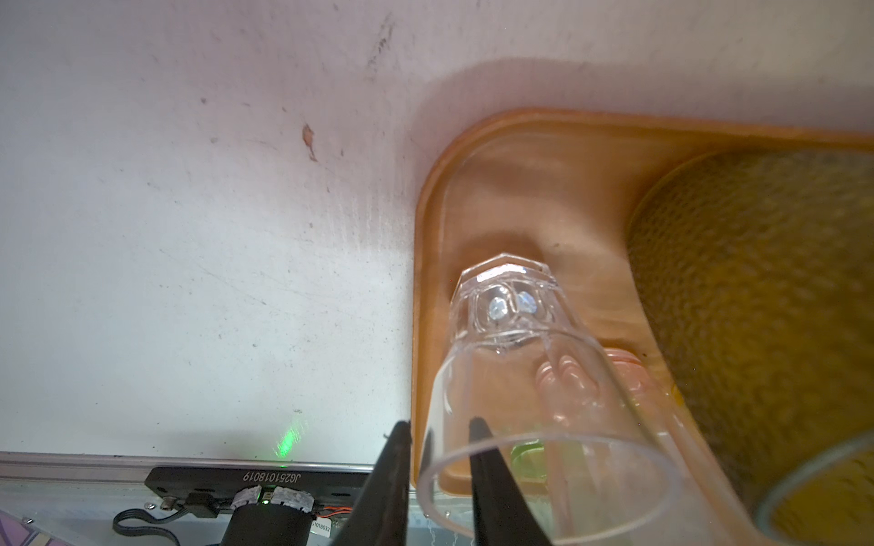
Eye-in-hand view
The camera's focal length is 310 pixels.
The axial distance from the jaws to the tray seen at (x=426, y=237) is 46 millimetres.
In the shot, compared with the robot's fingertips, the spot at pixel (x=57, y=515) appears lower.
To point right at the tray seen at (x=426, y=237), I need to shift 3 millimetres to the left and 46 millimetres up.
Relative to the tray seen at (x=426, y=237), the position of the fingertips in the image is lower.
